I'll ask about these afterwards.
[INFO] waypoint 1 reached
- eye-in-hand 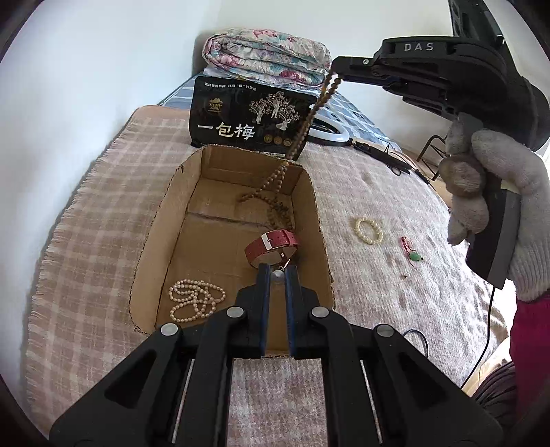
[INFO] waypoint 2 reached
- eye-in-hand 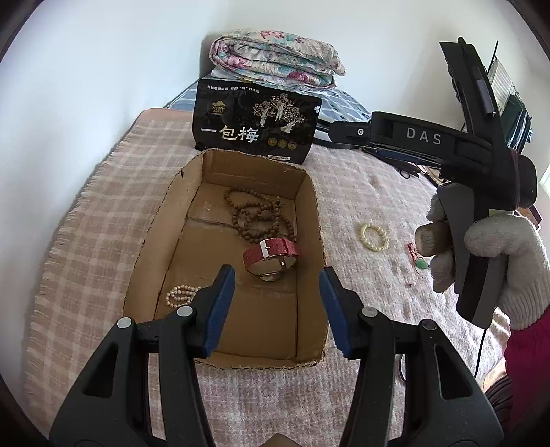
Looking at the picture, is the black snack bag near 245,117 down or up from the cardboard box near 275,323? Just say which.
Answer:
up
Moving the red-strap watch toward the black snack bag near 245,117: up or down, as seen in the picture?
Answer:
up
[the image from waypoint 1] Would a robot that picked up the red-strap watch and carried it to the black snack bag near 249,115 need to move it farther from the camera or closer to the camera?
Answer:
farther
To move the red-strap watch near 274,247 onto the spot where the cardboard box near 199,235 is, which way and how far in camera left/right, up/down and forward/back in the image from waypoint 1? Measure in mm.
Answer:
95 millimetres to the left, 8 millimetres up, 46 millimetres forward
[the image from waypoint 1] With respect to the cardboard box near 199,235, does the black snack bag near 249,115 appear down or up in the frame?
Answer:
up
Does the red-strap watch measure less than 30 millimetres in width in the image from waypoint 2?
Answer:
no
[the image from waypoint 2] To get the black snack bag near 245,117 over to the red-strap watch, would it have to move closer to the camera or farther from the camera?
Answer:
closer
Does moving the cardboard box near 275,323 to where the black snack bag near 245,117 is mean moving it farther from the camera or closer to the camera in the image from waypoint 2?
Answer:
farther
